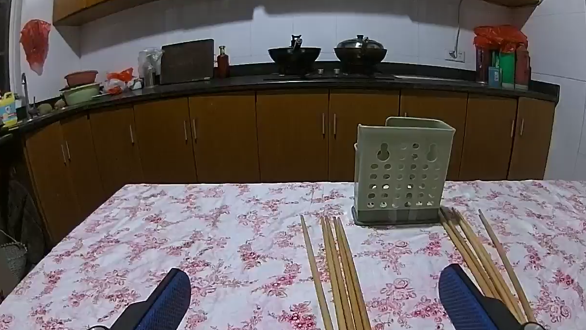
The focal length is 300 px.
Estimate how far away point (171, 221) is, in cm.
42.3
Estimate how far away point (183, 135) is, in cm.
154.0
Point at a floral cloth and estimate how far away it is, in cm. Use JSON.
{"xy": [171, 218], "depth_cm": 43.3}
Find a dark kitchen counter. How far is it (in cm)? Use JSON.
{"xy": [365, 82], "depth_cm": 146.1}
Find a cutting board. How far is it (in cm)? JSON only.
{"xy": [188, 60], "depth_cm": 185.4}
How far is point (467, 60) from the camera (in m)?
1.922
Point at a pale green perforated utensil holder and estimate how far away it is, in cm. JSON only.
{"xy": [401, 179], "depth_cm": 39.4}
